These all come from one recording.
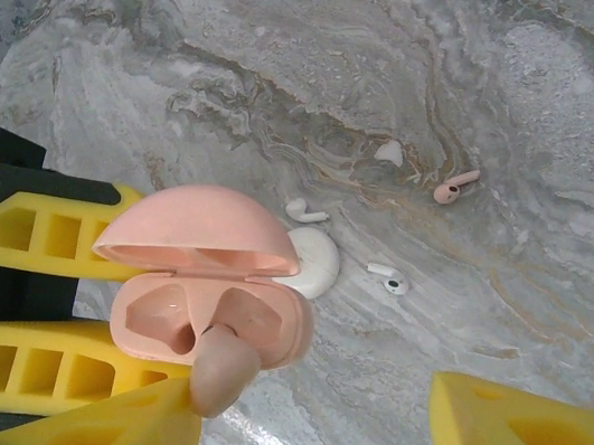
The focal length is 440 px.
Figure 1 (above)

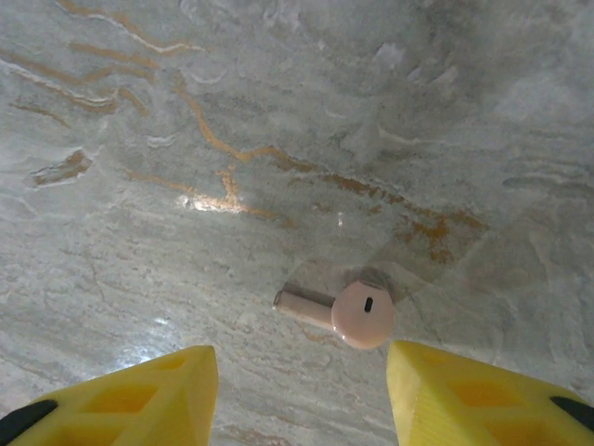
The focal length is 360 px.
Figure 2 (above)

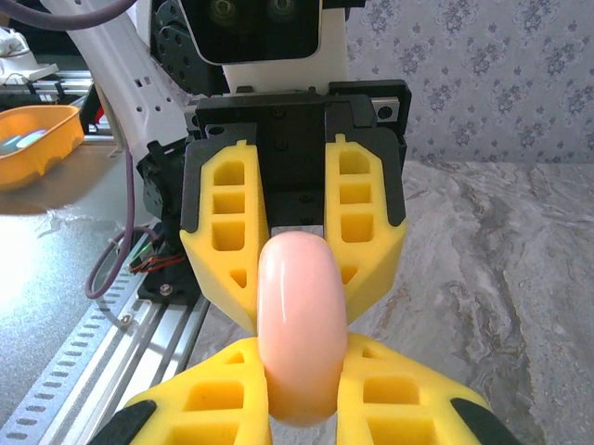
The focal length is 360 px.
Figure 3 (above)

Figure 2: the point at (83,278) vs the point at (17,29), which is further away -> The point at (83,278) is the more distant one.
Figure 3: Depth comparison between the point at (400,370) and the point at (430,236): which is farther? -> That's the point at (430,236).
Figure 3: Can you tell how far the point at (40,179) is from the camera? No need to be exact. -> Its depth is about 64 centimetres.
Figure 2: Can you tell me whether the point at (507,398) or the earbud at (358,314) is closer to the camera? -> The point at (507,398) sits closer.
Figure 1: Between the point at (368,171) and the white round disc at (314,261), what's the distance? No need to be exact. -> I'd say 8 centimetres.
